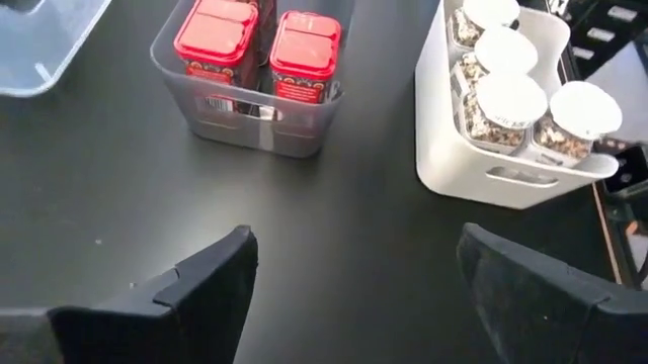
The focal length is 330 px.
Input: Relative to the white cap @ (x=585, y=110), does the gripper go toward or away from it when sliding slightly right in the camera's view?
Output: toward
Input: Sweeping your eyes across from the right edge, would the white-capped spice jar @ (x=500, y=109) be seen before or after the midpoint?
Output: before
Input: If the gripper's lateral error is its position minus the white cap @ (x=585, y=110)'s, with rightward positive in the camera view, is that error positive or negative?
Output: negative
